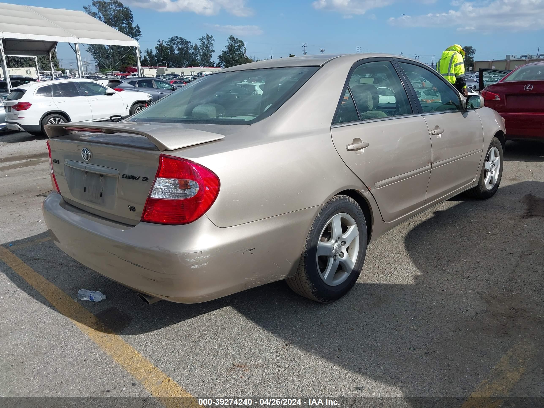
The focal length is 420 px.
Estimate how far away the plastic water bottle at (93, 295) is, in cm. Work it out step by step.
Endpoints: (77, 294), (106, 297)
Actual span: about 20.6 cm
Span in pixels = sqrt((106 - 77)^2 + (297 - 294)^2) = 29 px
Depth = focal length * actual span / span in pixels = 420 * 20.6 / 29 = 298.3 cm
